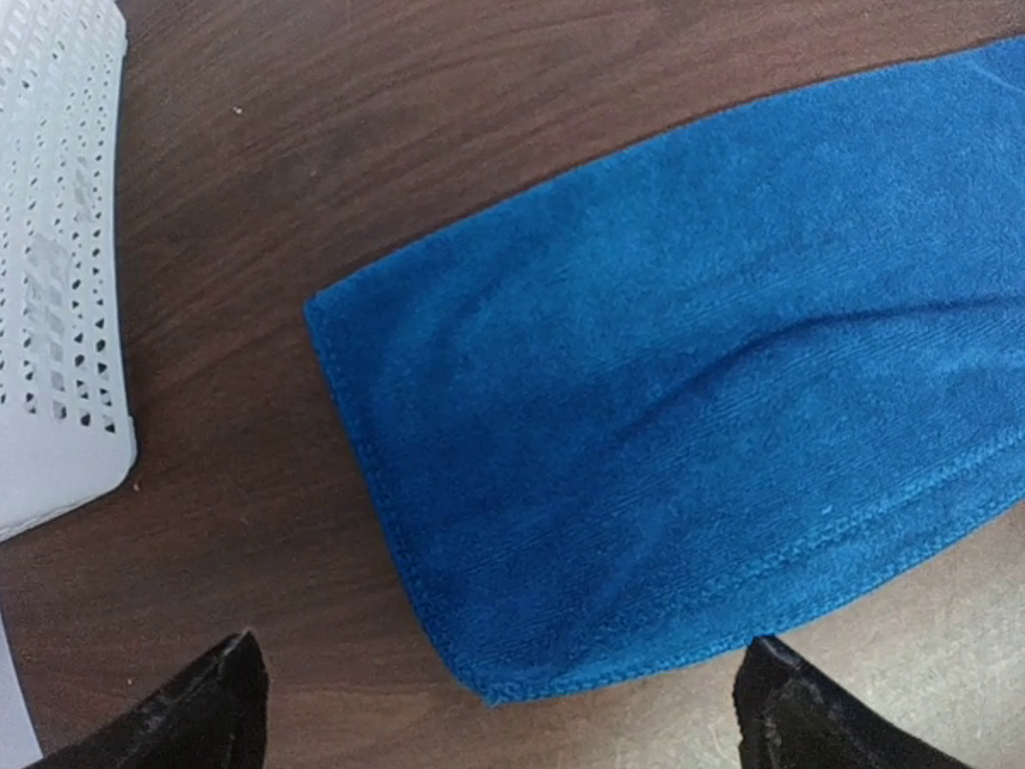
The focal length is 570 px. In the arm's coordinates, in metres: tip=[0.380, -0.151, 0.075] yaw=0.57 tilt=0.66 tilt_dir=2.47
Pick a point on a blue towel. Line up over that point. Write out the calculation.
Blue towel: pixel (687, 393)
Going straight down, the gripper lands at: (551, 614)
Error right in the image ≈ 0.037 m
Error up in the image ≈ 0.059 m
Image right, in the arm's axes = (cos(yaw), sin(yaw)) = (cos(0.57), sin(0.57)) = (0.842, 0.540)
Image up, in the arm's axes = (-sin(yaw), cos(yaw)) = (-0.540, 0.842)
Move = error right × image right + error up × image up = 0.037 × (0.842, 0.540) + 0.059 × (-0.540, 0.842) = (-0.001, 0.070) m
New position = tip + move = (0.380, -0.151) + (-0.001, 0.070) = (0.379, -0.081) m
Length of the move = √((-0.001)² + 0.070²) = 0.070 m
Lined up already (within 0.02 m)? 0.070 ≥ 0.02, so no
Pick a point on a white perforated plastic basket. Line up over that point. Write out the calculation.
White perforated plastic basket: pixel (34, 441)
Going straight down, the gripper lands at: (551, 614)
Error right in the image ≈ -0.146 m
Error up in the image ≈ 0.041 m
Image right, in the arm's axes = (cos(yaw), sin(yaw)) = (cos(0.57), sin(0.57)) = (0.842, 0.540)
Image up, in the arm's axes = (-sin(yaw), cos(yaw)) = (-0.540, 0.842)
Move = error right × image right + error up × image up = -0.146 × (0.842, 0.540) + 0.041 × (-0.540, 0.842) = (-0.145, -0.044) m
New position = tip + move = (0.380, -0.151) + (-0.145, -0.044) = (0.235, -0.195) m
Length of the move = √((-0.145)² + (-0.044)²) = 0.152 m
Lined up already (within 0.02 m)? 0.152 ≥ 0.02, so no
